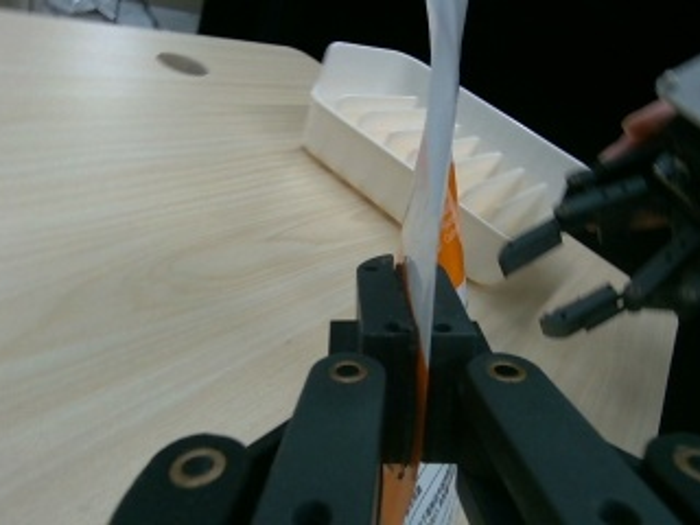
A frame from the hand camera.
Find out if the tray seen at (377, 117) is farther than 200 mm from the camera Yes
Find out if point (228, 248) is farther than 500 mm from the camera No
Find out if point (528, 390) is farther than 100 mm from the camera No
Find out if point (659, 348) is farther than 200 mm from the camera Yes
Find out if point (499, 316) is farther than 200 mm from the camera Yes
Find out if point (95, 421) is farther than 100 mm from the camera Yes
